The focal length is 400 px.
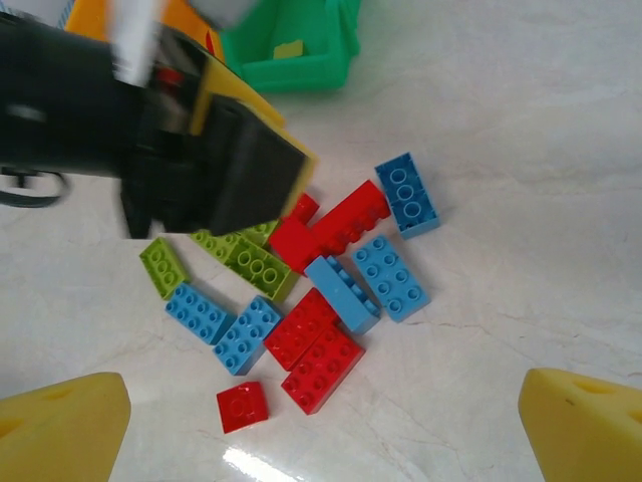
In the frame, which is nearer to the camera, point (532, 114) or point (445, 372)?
point (445, 372)

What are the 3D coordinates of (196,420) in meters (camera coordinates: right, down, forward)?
(-0.106, 0.157, 0.347)

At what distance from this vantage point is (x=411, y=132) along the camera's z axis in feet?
1.16

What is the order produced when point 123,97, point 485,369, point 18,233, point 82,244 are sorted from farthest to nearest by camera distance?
point 18,233 > point 82,244 > point 485,369 > point 123,97

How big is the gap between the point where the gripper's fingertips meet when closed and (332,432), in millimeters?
237

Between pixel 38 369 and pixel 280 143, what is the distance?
43.8 centimetres

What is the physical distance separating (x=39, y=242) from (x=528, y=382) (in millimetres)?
577

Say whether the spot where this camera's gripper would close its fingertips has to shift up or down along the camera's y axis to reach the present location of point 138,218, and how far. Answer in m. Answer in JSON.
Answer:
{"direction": "up", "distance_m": 0.045}

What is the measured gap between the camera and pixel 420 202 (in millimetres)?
318

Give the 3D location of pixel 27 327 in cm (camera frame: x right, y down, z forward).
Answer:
(-34.2, 10.1, 46.2)

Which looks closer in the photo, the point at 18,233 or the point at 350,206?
the point at 350,206

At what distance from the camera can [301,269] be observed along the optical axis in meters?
0.33

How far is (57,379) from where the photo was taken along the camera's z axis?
16.60 inches

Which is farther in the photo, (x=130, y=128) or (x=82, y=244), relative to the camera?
(x=82, y=244)

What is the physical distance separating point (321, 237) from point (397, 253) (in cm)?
6.4

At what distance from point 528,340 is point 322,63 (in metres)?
0.28

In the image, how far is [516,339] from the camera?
0.901 ft

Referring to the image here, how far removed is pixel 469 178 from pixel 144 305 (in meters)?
0.34

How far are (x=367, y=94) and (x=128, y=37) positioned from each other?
269 mm

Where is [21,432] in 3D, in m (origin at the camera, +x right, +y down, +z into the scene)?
(-0.048, 0.031, 0.064)

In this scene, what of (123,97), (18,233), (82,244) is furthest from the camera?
(18,233)

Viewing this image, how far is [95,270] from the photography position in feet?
1.47

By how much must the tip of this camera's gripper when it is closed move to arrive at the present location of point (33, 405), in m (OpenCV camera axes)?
(-0.055, -0.004, -0.019)

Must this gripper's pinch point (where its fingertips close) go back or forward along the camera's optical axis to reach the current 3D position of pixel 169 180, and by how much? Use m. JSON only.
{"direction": "forward", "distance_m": 0.063}

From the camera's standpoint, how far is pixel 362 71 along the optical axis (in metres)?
0.39

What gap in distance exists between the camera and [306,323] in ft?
1.04

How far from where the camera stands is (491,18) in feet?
1.17
